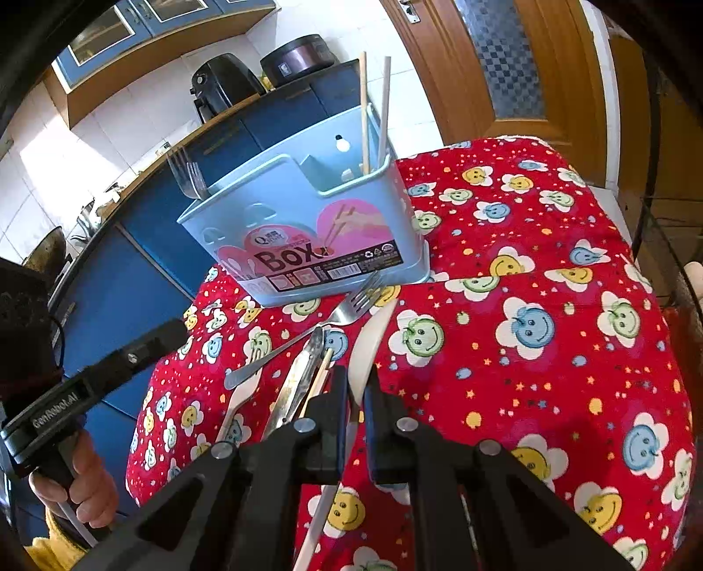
The camera sees the chopstick at (321, 374) at a depth of 195 mm.
The camera sees the box at (308, 220) at a depth of 177 mm.
The camera sees the white spoon at (374, 338) at a depth of 116 mm.
The camera sees the metal fork at (347, 308) at a depth of 221 mm.
The camera sees the patterned metal utensil at (299, 378) at a depth of 196 mm.
